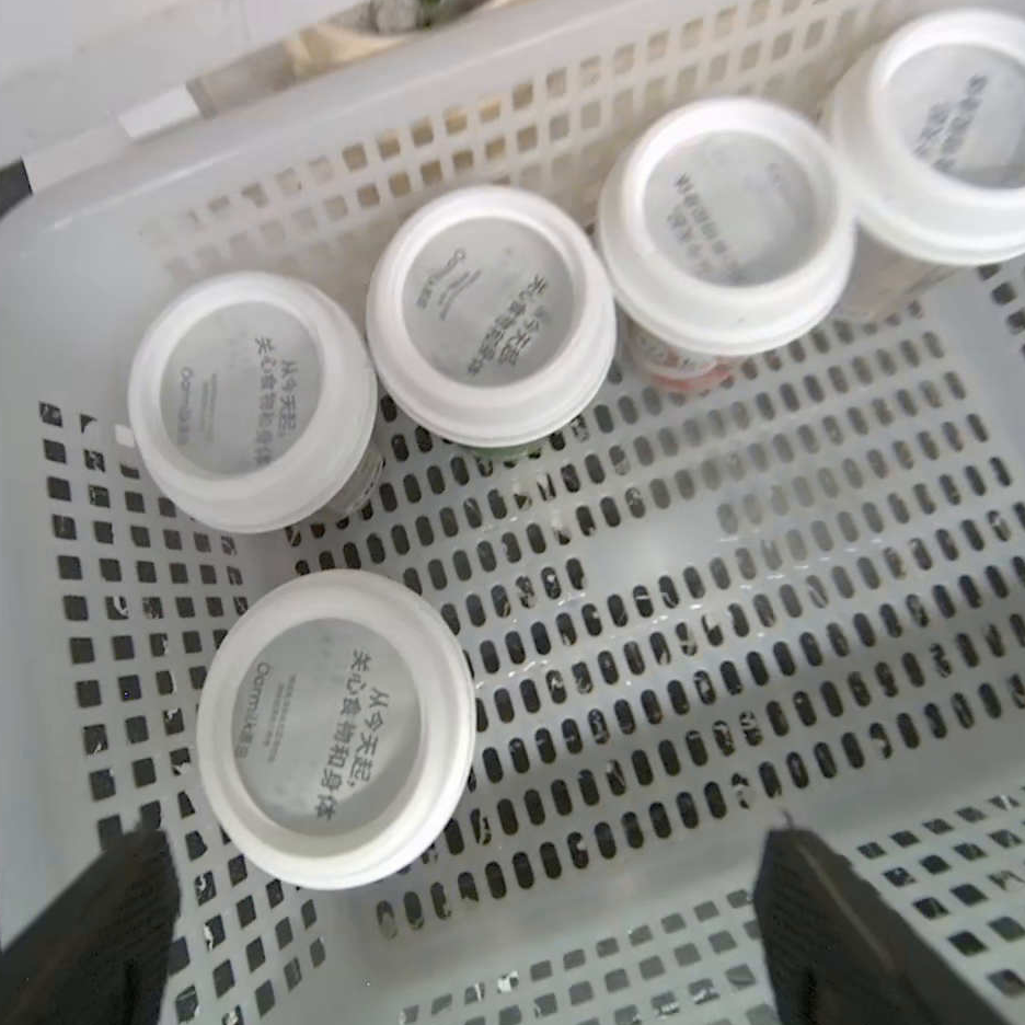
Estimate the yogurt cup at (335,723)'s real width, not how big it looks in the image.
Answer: About 0.067 m
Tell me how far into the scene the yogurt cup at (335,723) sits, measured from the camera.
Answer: About 0.178 m
